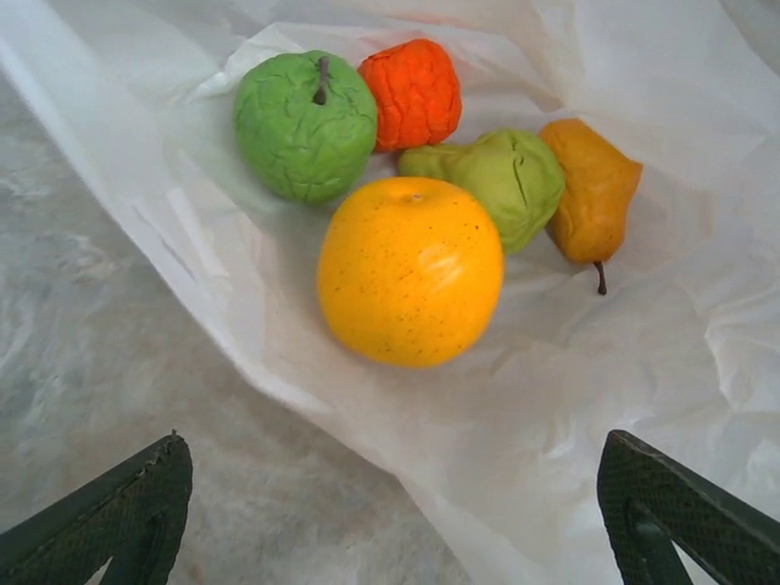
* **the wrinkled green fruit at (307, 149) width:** 63 mm
